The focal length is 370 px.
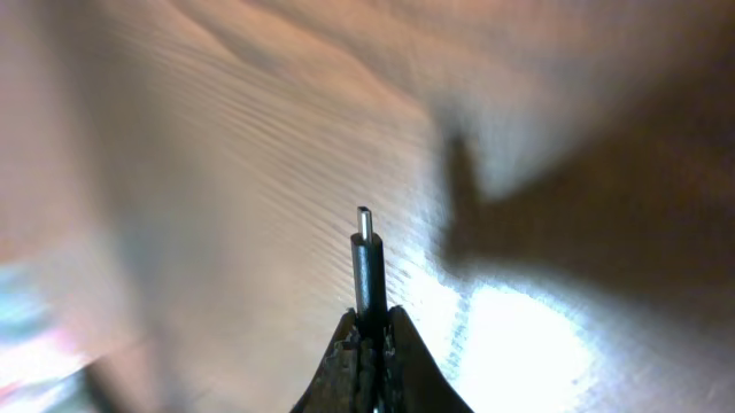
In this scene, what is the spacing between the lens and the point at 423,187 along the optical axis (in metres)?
0.106

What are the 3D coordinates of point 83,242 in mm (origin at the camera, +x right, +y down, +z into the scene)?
(-230, 31, 303)

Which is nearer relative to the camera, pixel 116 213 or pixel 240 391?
pixel 240 391

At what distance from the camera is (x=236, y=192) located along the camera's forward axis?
159 mm

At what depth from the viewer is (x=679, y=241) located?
75 millimetres

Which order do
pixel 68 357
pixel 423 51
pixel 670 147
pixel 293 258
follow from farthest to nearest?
pixel 68 357, pixel 293 258, pixel 423 51, pixel 670 147

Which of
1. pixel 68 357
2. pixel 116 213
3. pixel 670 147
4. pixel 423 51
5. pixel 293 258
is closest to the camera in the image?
pixel 670 147

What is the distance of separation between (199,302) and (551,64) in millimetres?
205

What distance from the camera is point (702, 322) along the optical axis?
0.077 metres

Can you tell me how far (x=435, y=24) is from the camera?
0.091 metres

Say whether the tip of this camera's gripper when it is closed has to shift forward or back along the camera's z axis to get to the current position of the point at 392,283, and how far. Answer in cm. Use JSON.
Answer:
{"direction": "forward", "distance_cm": 2.7}

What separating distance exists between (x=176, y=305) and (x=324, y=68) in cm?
18.7

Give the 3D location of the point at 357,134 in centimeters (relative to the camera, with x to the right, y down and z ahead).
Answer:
(-0.2, -2.1, 11.4)

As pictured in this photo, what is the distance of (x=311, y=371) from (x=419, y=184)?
10.6 cm

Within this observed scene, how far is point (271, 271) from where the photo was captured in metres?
0.160

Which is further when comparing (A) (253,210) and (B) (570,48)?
(A) (253,210)

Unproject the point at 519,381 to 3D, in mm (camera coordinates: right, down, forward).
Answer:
(44, 50, 105)

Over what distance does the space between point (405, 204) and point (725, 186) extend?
0.069 meters

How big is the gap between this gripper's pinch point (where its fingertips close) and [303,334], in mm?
73

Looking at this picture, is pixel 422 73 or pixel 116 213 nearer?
pixel 422 73

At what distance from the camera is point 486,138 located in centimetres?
9.2

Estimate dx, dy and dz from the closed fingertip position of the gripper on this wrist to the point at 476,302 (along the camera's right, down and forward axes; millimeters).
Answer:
(32, -7, 11)

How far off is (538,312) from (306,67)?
9.9cm

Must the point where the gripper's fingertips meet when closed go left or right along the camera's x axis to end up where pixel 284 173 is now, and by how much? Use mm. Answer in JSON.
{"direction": "left", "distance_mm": 29}

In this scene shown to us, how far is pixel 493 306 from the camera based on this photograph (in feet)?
0.339

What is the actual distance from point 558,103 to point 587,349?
2.37 inches

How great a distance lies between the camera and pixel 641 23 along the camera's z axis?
6.9 cm
